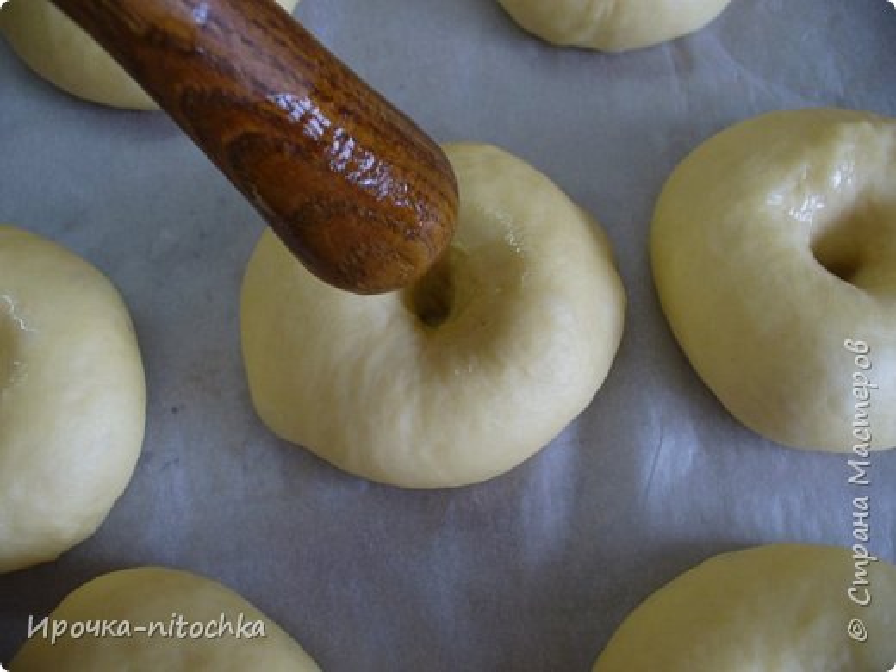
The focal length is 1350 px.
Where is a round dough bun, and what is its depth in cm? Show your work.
Location: (441, 340)
Edges: (259, 412), (614, 267)
Size in pixels = √((614 - 259)² + (412 - 267)²) = 383 px
True size ≈ 8.2 cm
Depth = focal length · true size / size in pixels = 1350 · 8.2 / 383 = 28.9 cm
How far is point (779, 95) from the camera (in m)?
0.339
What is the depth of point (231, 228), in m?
0.326
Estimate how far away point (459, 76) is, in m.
0.338
